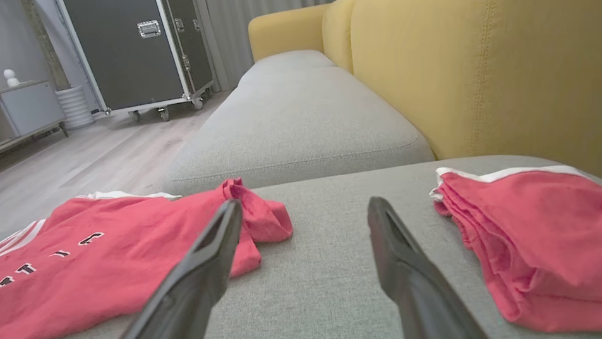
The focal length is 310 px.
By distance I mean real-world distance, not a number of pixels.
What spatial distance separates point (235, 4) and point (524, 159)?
3.39 m

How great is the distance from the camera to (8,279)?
0.937ft

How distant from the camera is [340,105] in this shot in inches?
31.82

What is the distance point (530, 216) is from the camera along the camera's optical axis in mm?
218

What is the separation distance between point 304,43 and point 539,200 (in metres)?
2.57

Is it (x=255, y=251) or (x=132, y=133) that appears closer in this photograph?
(x=255, y=251)

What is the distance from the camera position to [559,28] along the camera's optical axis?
453 mm

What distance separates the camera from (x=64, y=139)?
8.432 ft

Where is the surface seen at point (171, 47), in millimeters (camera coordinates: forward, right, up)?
(2348, -963, 907)

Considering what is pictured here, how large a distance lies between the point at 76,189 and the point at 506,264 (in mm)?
1833

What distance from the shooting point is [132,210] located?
0.37m

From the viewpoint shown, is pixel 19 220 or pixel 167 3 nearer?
pixel 19 220

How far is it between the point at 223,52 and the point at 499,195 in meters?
3.54

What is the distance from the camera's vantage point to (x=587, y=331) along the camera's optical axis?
0.574 feet

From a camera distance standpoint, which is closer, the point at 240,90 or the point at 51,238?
the point at 51,238

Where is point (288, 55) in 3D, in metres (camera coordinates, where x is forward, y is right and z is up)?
(2.328, -0.093, 0.834)

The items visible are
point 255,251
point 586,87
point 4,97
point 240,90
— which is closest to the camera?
point 255,251

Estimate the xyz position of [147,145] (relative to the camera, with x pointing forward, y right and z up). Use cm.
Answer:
(202.3, -99.5, 15.2)

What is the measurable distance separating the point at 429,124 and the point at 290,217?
0.46 meters

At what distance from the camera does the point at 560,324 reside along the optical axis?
0.573 ft

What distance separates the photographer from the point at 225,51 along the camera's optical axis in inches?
133.75

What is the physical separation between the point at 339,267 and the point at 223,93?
3.28m

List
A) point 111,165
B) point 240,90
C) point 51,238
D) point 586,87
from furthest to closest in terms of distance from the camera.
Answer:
point 111,165 → point 240,90 → point 586,87 → point 51,238
